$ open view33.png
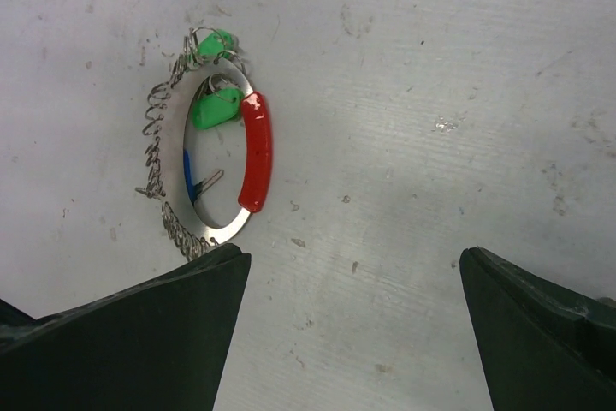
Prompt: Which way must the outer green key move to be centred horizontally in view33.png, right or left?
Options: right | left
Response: right

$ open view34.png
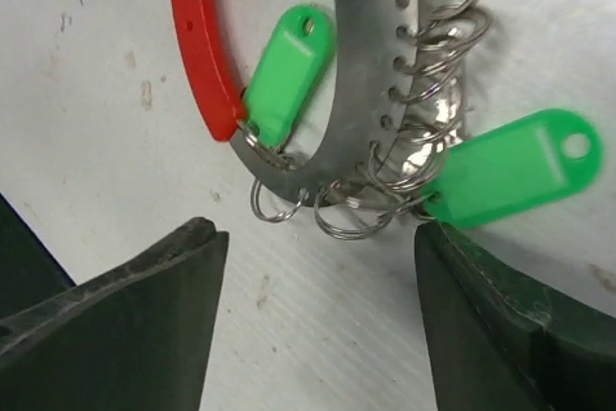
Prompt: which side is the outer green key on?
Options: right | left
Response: right

